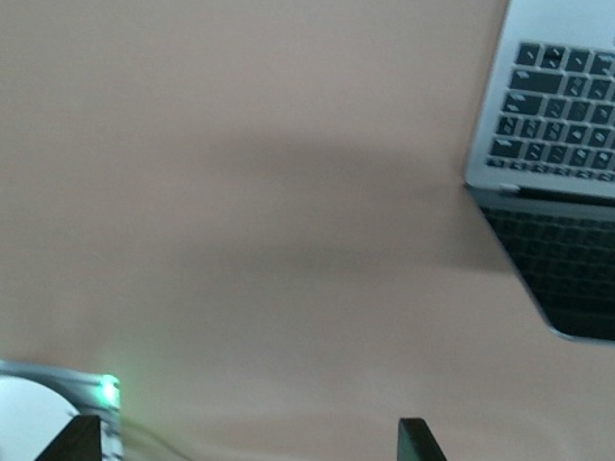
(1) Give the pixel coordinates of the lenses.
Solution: Lenses not found.
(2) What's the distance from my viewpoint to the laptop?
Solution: 41.4 centimeters.
